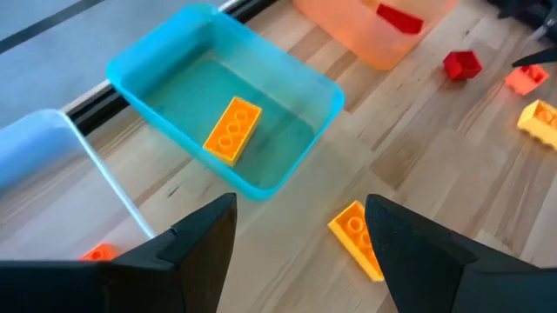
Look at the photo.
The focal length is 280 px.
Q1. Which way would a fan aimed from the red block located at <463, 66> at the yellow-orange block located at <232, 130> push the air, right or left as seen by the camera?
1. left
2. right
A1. 1

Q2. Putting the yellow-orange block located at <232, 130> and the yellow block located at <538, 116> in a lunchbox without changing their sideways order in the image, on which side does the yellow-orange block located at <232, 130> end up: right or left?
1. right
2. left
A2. 2

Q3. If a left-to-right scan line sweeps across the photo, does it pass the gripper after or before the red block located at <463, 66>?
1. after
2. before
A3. 2

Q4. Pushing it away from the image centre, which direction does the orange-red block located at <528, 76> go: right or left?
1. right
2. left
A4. 1

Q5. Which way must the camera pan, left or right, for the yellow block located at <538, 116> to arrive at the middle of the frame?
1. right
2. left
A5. 1

